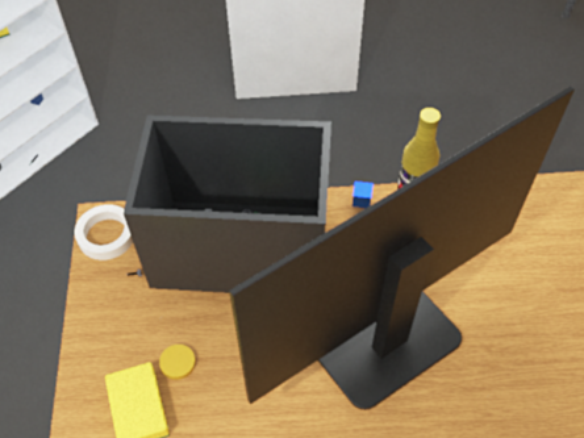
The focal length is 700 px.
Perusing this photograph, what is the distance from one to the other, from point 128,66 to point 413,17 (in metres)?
1.087

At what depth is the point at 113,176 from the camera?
2282 millimetres

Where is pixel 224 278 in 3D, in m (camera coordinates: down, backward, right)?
(0.099, -1.163, -0.113)

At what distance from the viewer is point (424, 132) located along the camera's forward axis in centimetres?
113.7

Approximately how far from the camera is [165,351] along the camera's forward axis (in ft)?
3.695

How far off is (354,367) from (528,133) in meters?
0.445

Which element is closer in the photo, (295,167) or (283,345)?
(283,345)

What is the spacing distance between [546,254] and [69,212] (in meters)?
1.497

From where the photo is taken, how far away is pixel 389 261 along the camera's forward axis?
91.6 centimetres

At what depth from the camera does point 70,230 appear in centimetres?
215.8

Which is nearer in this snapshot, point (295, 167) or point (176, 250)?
point (176, 250)

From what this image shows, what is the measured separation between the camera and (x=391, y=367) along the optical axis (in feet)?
3.643

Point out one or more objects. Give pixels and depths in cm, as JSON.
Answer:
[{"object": "sponge", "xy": [137, 407], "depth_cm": 104.9}, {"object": "cap", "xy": [176, 362], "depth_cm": 111.5}, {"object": "monitor", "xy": [388, 271], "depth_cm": 93.5}]

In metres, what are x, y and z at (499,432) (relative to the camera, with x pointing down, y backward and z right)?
(0.322, -1.059, 0.312)

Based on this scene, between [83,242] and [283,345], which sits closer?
[283,345]

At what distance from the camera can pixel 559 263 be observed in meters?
1.233

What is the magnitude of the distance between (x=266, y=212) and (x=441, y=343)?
395 mm

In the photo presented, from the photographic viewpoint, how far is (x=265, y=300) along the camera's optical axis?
0.786m
